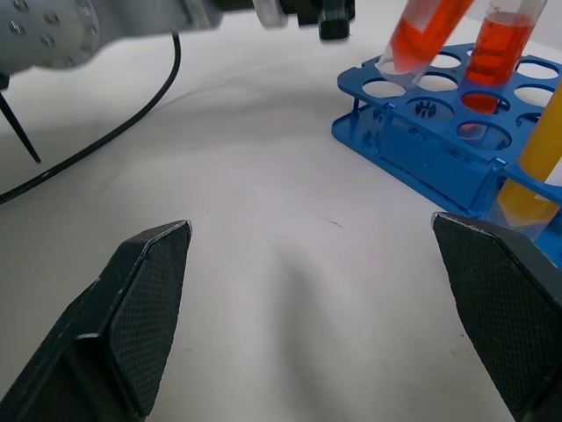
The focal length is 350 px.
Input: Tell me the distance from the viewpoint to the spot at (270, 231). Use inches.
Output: Approx. 7.9 in
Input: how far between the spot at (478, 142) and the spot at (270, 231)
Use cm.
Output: Approx. 12.7 cm
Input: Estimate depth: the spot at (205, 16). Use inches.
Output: Approx. 7.5 in
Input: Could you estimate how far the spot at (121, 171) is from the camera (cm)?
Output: Approx. 23.5 cm
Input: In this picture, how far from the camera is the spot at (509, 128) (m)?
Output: Approx. 0.192 m
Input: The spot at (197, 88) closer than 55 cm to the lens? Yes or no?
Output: Yes
